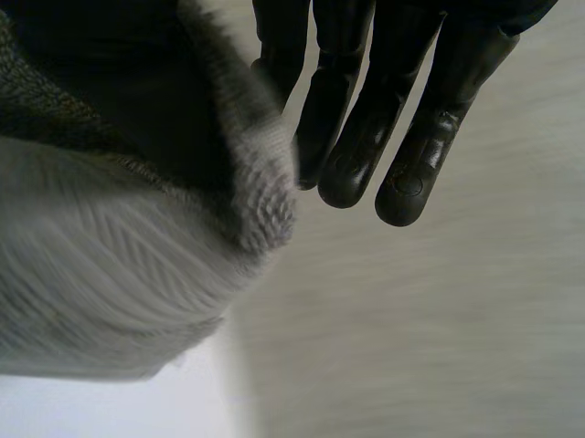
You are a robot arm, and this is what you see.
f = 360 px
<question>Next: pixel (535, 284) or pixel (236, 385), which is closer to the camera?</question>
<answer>pixel (535, 284)</answer>
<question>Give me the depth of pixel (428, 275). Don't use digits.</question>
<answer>twenty-two inches</answer>
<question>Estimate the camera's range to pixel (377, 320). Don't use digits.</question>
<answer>twenty-three inches</answer>
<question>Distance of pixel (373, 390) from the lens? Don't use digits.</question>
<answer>twenty-three inches</answer>
